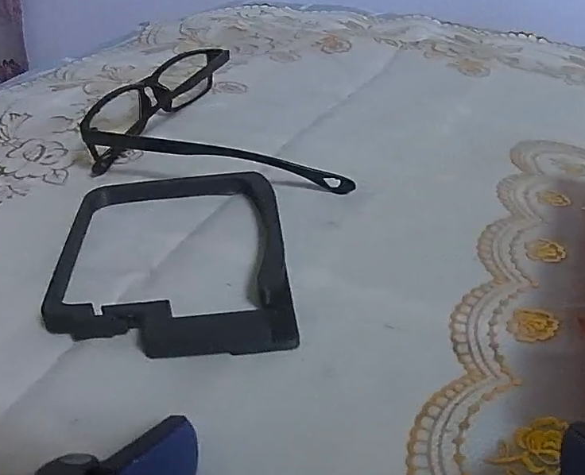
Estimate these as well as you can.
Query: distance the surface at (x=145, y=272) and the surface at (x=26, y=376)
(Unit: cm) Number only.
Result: 6.5
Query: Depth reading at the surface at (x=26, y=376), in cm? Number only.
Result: 17.9
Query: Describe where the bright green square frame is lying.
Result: The square frame is black, not bright green, and it is lying on the pale tablecloth.
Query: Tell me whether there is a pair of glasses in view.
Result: Yes, there is.
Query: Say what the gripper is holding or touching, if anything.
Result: The gripper doesn't appear to be holding or touching anything.
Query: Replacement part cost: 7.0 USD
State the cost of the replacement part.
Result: 7.0 USD
